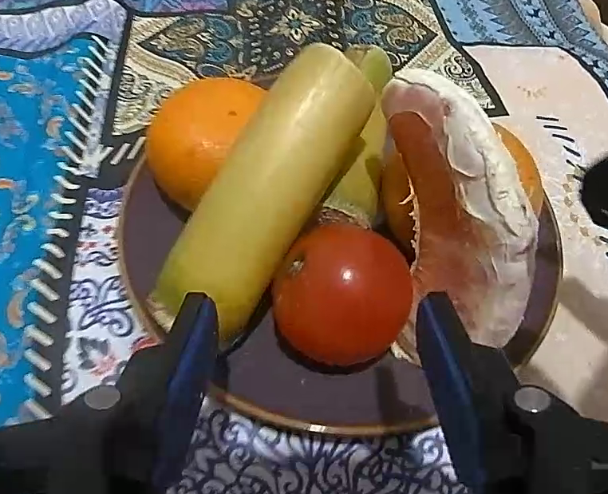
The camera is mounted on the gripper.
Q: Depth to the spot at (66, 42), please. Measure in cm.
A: 26.8
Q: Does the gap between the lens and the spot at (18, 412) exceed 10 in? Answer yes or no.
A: no
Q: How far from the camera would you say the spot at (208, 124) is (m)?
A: 0.190
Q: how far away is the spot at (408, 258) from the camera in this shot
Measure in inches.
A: 7.2
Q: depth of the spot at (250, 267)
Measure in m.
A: 0.161
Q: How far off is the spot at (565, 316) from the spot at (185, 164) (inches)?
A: 7.2
